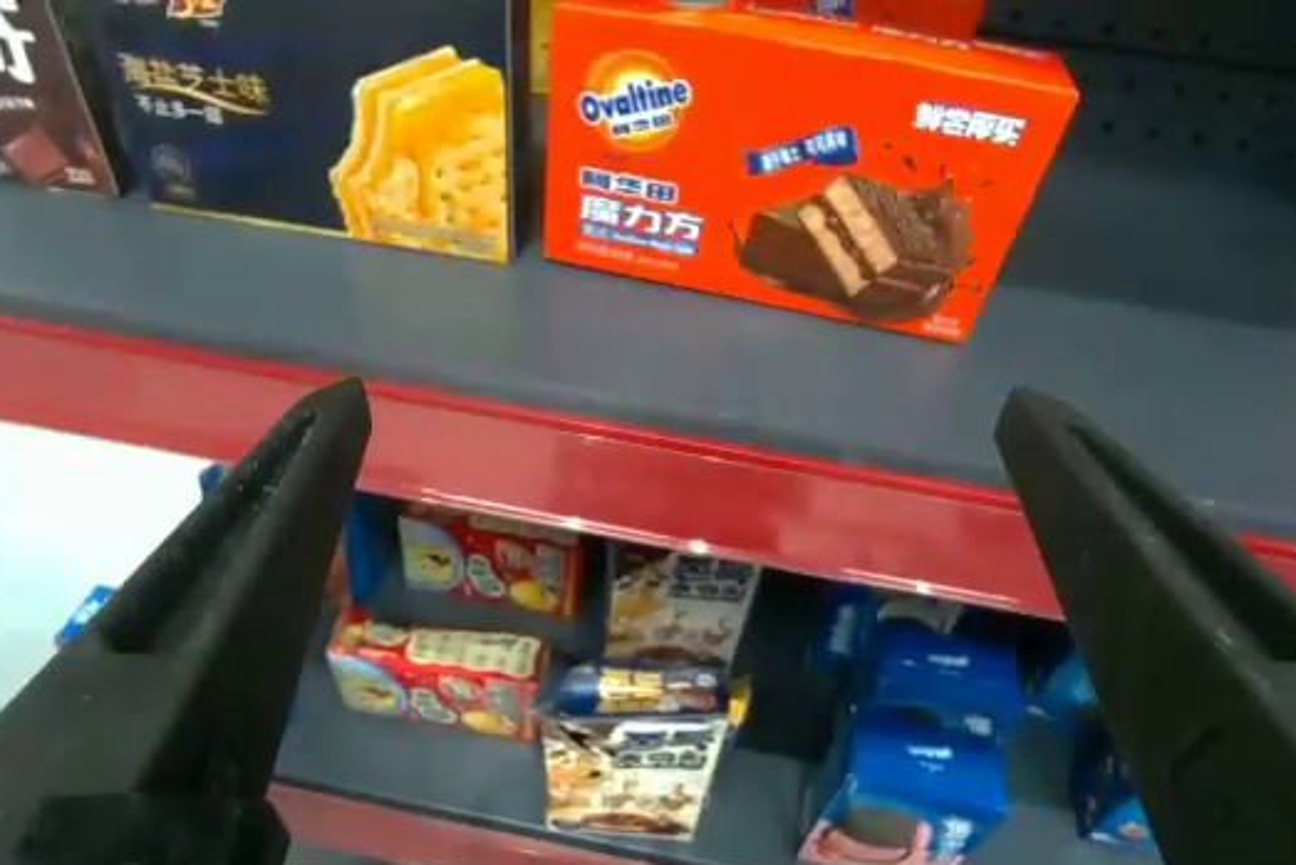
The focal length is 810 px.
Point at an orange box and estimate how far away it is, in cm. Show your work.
Location: (799, 159)
Endpoints: (549, 136), (1030, 200)
Span in the image = √((1030 - 549)² + (200 - 136)²) = 485 px
Physical span ≈ 16.8 cm
Distance from the camera = focal length × physical span / span in the image = 810 × 16.8 / 485 = 28.1 cm
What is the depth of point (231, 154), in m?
0.31
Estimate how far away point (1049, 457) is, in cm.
11.2
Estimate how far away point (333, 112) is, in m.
0.29
